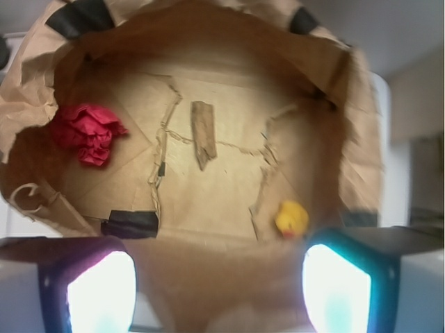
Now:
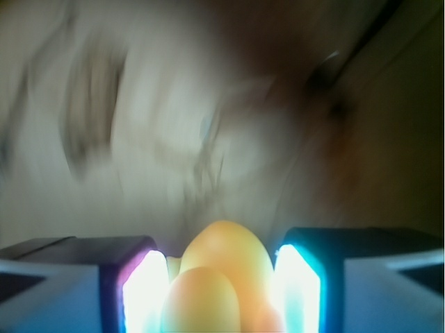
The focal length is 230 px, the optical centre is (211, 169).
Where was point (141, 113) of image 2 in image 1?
[221, 126]
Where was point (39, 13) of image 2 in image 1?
[147, 83]
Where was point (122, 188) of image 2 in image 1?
[219, 169]
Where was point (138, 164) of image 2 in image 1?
[224, 154]
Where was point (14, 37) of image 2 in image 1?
[137, 100]
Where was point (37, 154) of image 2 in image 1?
[170, 161]
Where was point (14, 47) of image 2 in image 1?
[139, 106]
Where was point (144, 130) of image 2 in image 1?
[224, 135]
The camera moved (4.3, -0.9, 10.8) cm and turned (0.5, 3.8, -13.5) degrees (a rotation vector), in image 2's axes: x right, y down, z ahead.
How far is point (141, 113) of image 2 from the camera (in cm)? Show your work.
In image 1: (221, 126)
Lens distortion: small
With the camera's turn undone = (221, 126) rotated by (-0.5, -3.8, 13.5) degrees = (215, 130)
Parallax in x = 215 - 141 = 74 px
Pixels from centre = 215 - 211 = 4 px
Depth = (focal length * move right - pixels from centre * move ahead) / parallax = (230 * 4.3 - 4 * 10.8) / 74 = (989 - 43.2) / 74 = 945.8 / 74 = 12.8 cm
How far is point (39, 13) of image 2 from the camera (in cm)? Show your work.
In image 1: (147, 83)
Lens distortion: too large to triangulate
Depth by eye ~ 12.0 cm
